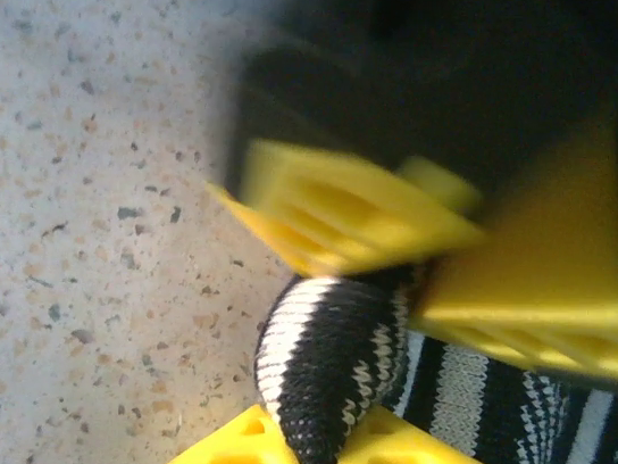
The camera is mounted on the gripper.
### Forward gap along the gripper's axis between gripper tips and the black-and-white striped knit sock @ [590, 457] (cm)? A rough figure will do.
3cm.

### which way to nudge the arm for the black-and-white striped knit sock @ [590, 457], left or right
Right.

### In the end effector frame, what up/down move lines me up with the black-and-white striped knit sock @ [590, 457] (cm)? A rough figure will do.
Down 4cm.

